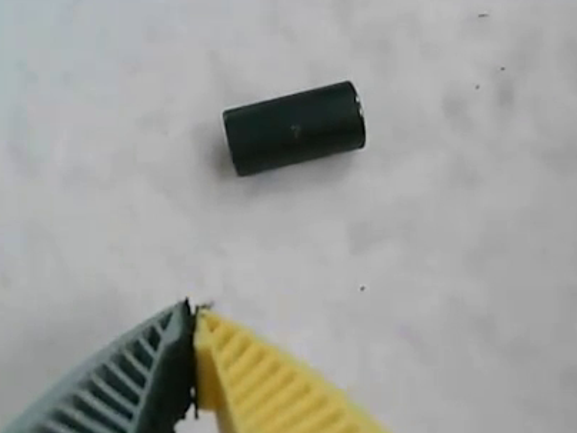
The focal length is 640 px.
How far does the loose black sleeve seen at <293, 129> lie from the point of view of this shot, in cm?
~16.2 cm
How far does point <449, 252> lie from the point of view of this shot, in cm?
~16.1 cm
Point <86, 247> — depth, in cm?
~17.0 cm
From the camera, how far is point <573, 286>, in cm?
~15.6 cm
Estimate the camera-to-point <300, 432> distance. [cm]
~9.6 cm
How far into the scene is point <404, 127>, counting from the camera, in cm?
~17.2 cm
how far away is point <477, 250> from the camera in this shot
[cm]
~16.1 cm
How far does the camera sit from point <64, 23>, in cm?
~19.4 cm
